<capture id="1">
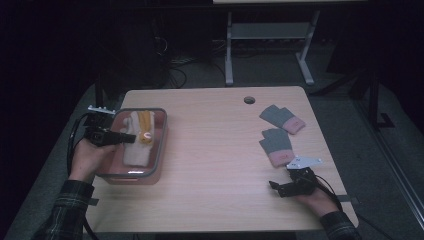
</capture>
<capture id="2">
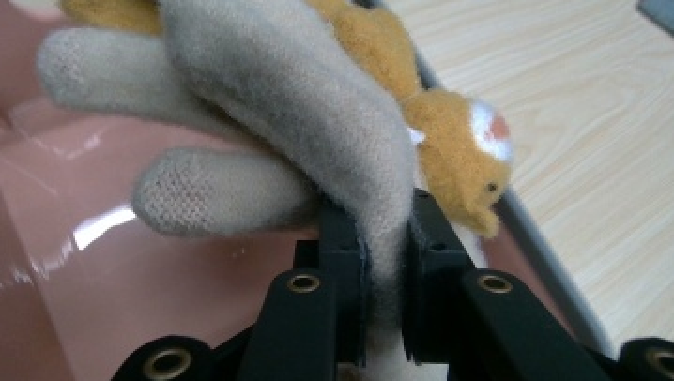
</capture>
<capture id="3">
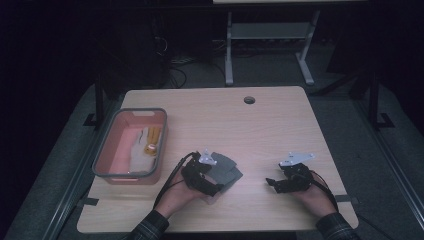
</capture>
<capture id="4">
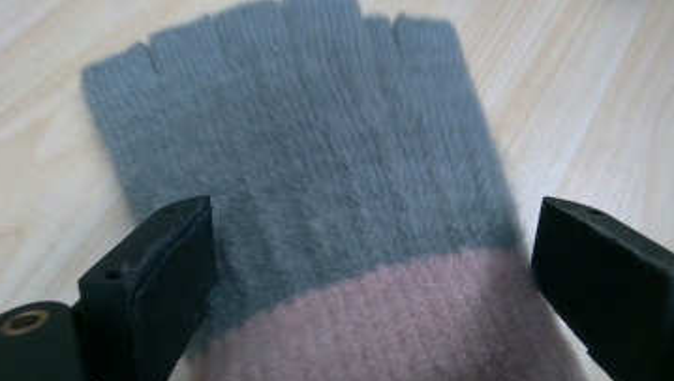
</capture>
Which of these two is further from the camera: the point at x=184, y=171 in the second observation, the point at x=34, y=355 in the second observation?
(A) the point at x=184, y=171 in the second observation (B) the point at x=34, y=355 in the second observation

B

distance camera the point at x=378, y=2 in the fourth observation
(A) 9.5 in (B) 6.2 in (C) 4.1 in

B

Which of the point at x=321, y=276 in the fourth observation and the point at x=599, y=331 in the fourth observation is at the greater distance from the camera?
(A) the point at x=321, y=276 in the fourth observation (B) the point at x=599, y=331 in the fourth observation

A

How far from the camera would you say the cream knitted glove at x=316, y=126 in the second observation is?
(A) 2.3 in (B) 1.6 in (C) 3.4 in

C

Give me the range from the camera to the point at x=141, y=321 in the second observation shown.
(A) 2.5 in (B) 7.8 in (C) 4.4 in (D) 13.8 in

B

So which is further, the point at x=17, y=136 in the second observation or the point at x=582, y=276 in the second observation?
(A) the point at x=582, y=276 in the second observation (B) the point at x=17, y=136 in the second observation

A

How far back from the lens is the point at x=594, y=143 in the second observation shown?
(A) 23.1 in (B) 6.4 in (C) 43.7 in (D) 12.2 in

D

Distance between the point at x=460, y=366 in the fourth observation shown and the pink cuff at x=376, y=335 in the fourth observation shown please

0.8 in

